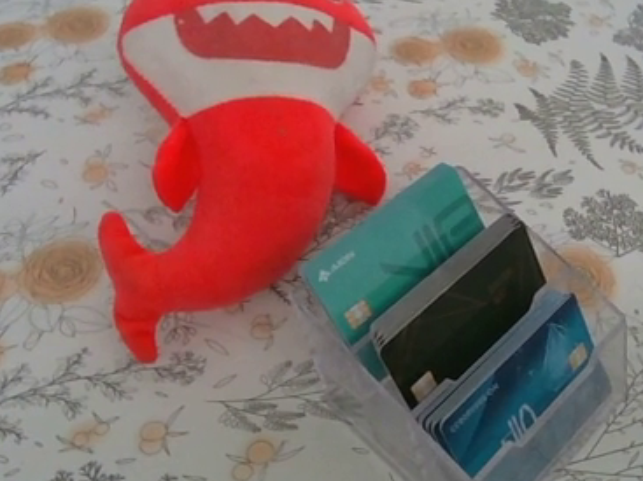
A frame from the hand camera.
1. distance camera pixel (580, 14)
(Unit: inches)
19 in
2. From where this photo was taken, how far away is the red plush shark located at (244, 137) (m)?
0.33 m
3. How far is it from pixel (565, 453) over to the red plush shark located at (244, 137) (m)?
0.20 m
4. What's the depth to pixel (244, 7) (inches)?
13 in
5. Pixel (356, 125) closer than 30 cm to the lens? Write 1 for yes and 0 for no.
0
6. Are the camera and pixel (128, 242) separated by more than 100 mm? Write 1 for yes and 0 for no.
1
